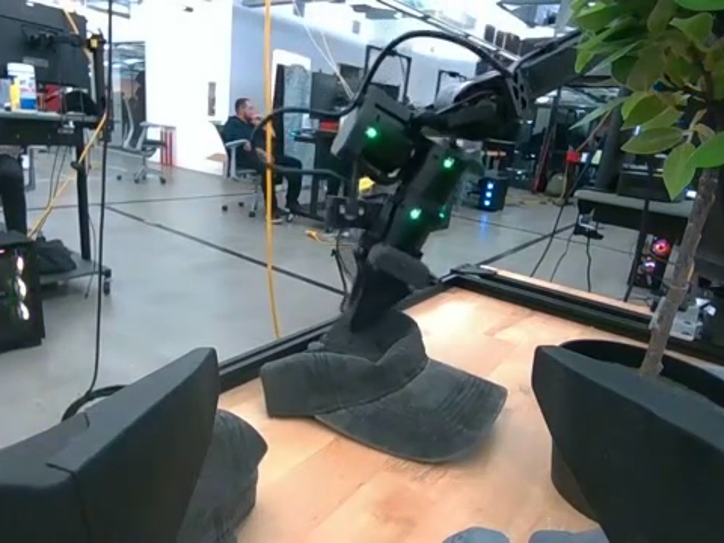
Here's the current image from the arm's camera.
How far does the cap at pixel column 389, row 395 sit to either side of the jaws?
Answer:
4.2 cm right
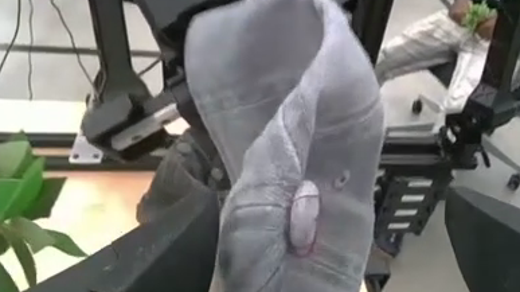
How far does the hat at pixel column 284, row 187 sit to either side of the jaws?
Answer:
1.1 cm left
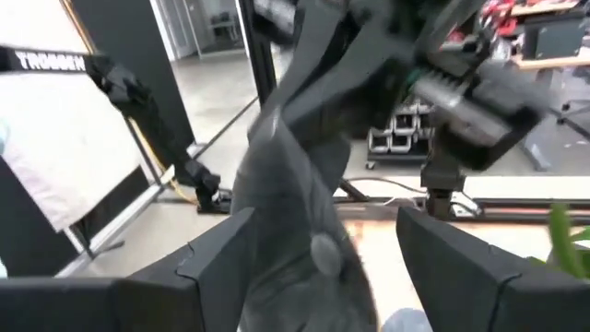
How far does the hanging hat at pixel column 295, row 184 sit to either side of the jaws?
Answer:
1.1 cm left
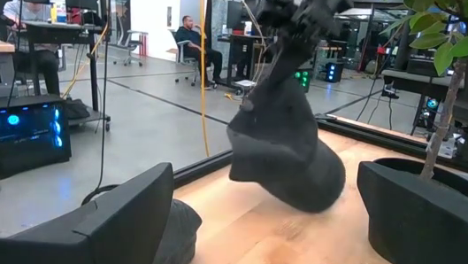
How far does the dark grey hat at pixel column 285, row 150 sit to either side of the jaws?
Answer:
5.7 cm right
